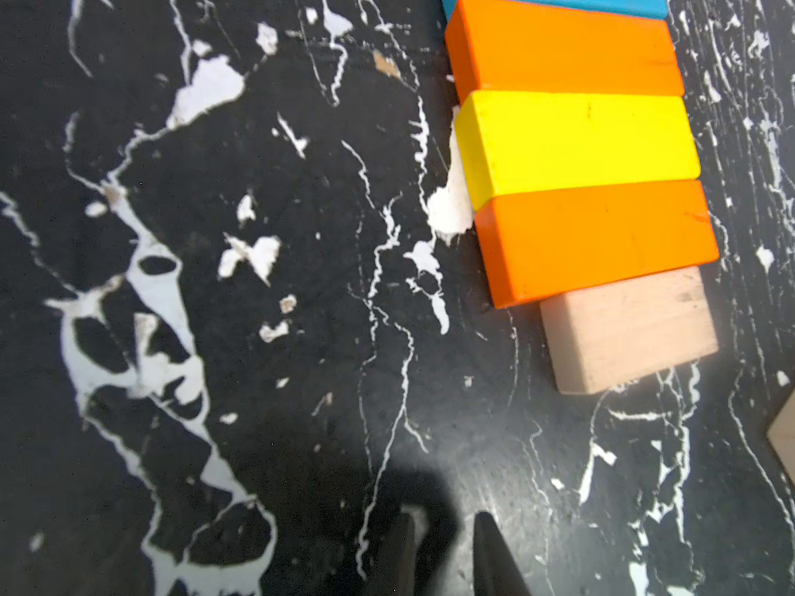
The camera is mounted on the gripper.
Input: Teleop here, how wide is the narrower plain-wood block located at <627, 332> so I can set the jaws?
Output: About 2.8 centimeters.
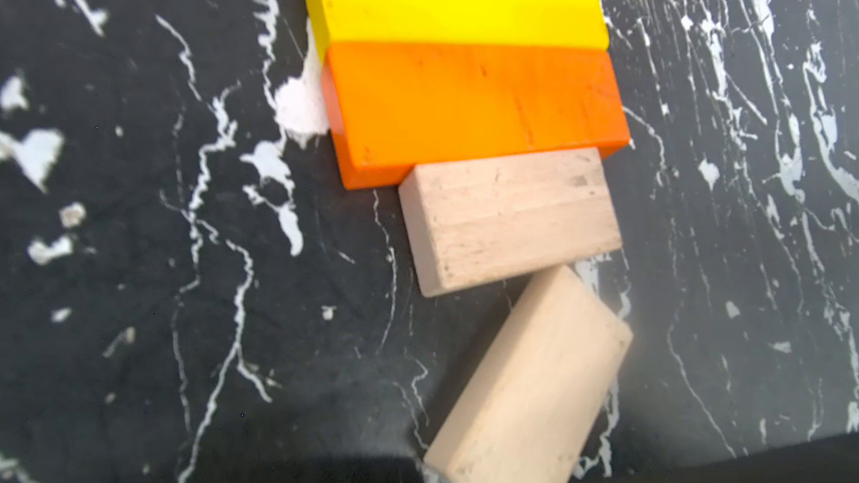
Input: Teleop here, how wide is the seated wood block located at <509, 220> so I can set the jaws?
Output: About 2.8 centimeters.
